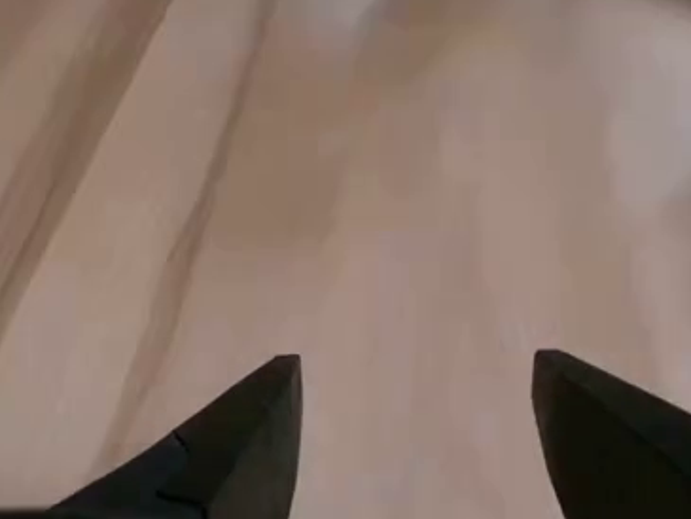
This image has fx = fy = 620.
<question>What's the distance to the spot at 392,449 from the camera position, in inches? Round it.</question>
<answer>That's 8 inches.</answer>
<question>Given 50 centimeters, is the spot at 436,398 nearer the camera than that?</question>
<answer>yes</answer>
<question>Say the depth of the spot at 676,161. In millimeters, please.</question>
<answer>Depth: 329 millimeters.</answer>
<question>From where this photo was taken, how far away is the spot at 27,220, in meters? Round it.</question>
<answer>That's 0.20 meters.</answer>
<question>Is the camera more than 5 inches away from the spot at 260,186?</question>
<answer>yes</answer>
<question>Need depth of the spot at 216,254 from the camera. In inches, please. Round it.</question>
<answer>Looks like 8 inches.</answer>
